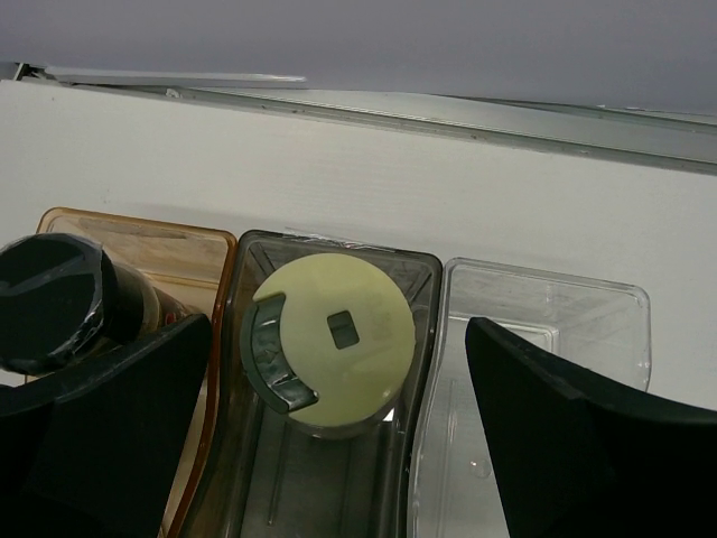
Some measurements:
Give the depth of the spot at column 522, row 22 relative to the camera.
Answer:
About 0.224 m
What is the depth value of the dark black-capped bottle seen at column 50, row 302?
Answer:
About 0.120 m
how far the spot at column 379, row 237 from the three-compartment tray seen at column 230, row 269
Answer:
About 0.100 m
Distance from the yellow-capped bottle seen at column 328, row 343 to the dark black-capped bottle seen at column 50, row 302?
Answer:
About 0.078 m
